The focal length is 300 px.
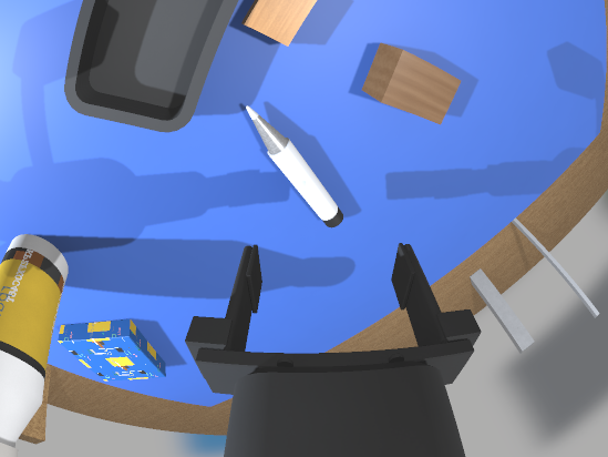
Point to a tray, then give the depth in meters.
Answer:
[152,32], 0.114 meters

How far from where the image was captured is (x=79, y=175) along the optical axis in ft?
0.500

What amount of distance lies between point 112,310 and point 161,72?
22.5 cm

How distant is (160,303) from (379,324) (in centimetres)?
271.6

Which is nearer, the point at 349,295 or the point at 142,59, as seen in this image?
the point at 142,59

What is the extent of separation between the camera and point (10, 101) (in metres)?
0.103

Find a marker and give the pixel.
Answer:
(297, 171)

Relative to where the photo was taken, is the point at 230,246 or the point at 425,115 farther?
the point at 230,246

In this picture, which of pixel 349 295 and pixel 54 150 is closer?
pixel 54 150

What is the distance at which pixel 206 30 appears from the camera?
0.404 ft

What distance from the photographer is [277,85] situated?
0.519 ft

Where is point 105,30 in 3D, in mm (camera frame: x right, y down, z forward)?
(-102, -99, 104)

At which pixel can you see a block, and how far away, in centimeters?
[410,83], 15.1 centimeters

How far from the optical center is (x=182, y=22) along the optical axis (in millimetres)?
116

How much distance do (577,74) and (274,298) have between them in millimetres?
434

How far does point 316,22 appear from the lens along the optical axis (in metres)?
0.138

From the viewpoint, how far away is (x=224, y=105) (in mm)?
157

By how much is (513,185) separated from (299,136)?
0.913ft

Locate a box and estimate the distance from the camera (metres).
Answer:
[113,349], 0.249 metres

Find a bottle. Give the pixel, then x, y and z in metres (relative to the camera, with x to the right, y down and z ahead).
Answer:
[18, 345], at (-0.173, 0.073, 0.111)

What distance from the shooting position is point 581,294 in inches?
58.22

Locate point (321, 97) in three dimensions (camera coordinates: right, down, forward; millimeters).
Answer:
(11, -80, 170)
